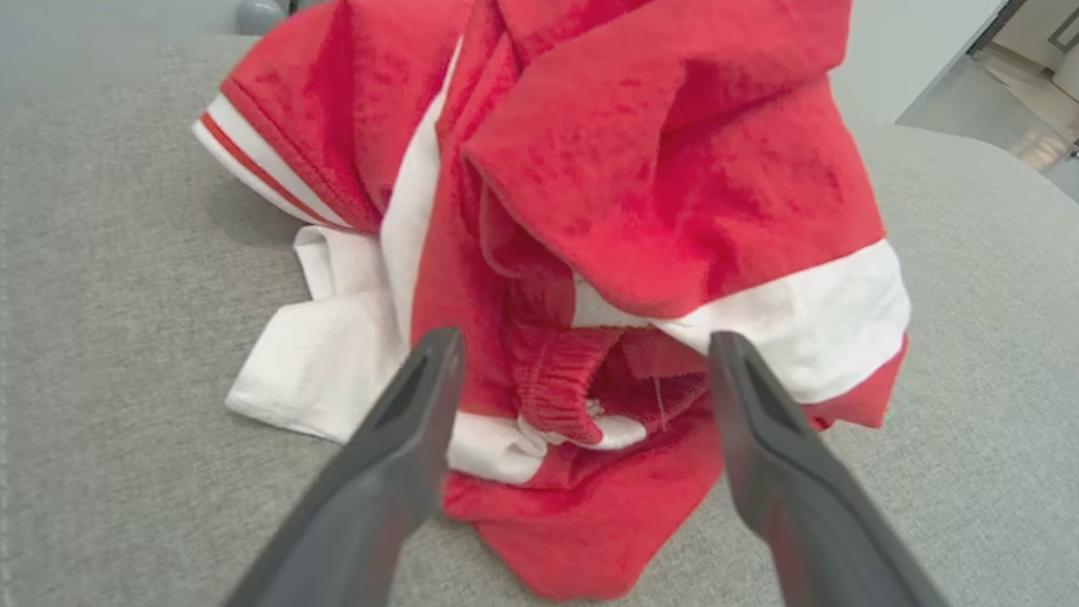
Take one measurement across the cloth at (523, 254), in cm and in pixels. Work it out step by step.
Real span ≈ 16.8 cm
Opposite edges: (307, 274), (879, 223)
Apparent span = √((879 - 307)² + (274 - 223)²) = 574 px
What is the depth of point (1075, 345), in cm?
42.2
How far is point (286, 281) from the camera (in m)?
0.205
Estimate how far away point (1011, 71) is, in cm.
370.2
